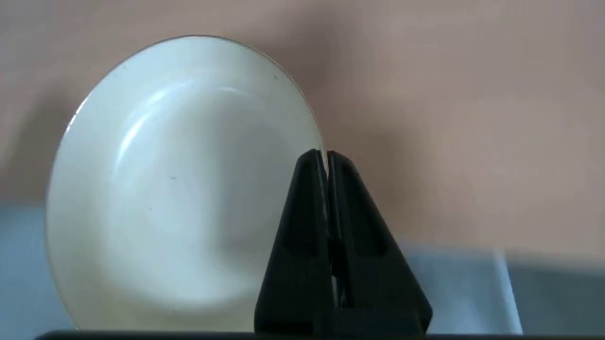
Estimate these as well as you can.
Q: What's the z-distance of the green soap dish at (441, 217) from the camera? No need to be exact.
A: Can't see any green soap dish
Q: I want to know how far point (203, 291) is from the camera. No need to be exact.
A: Roughly 6 inches
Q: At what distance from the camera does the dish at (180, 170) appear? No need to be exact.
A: Roughly 7 inches
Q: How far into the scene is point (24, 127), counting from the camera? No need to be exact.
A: Roughly 14 inches
